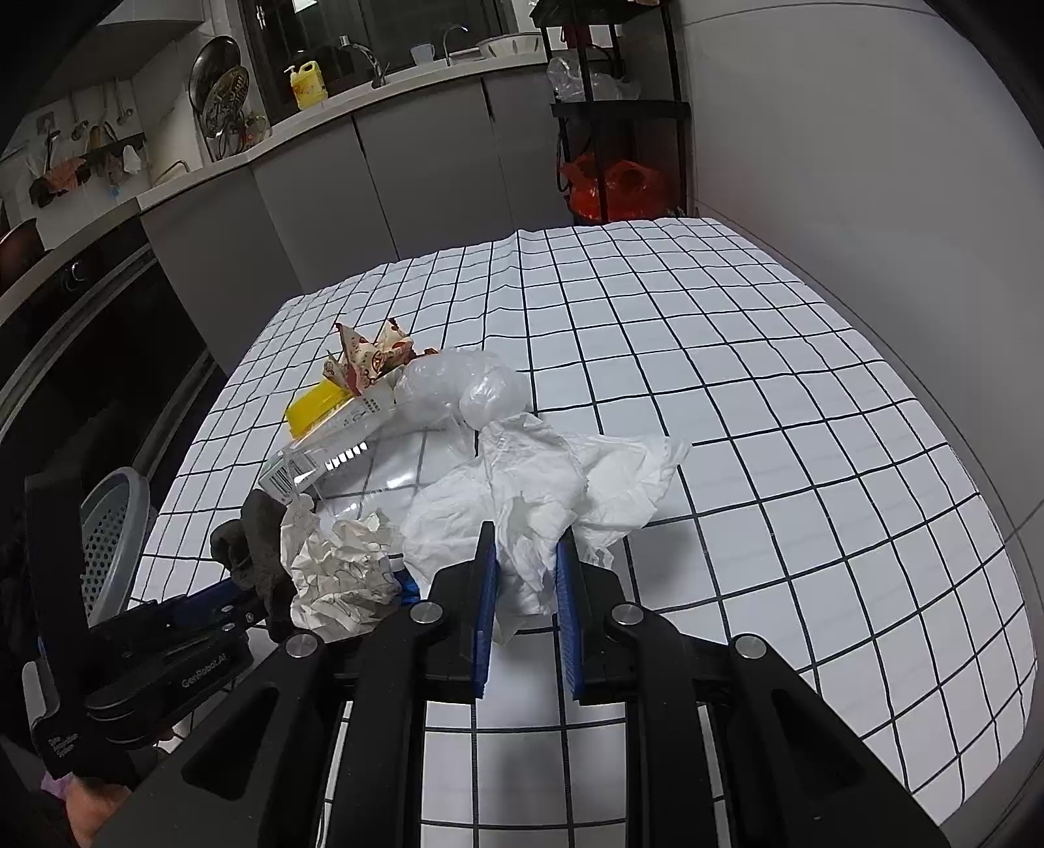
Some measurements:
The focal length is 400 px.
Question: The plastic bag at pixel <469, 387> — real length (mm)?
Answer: 82 mm.

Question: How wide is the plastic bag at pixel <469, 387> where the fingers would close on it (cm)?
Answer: 4.2 cm.

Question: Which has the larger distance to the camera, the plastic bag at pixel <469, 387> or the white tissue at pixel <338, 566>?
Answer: The plastic bag.

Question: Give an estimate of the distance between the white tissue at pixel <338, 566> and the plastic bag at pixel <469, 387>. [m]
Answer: 0.125 m.

